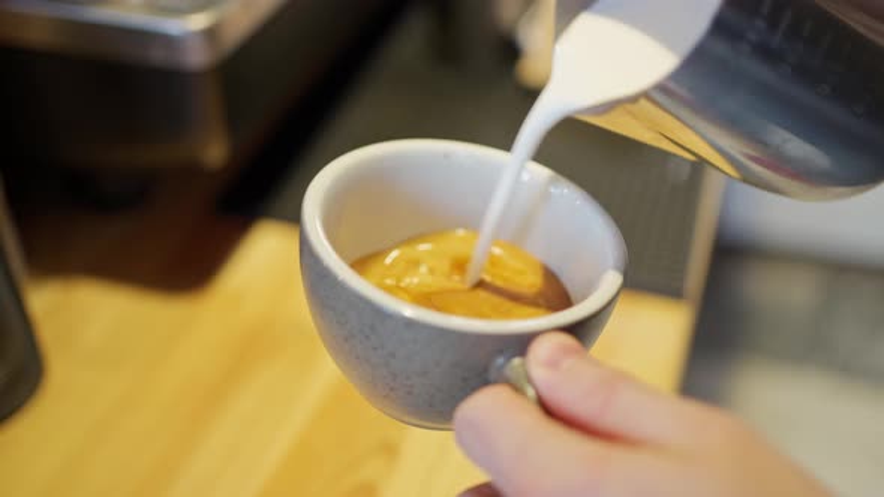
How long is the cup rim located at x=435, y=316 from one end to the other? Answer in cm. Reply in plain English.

I make the cup rim located at x=435, y=316 about 9.0 cm.

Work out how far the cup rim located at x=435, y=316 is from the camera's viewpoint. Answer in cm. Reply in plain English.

Roughly 38.6 cm from the viewpoint.

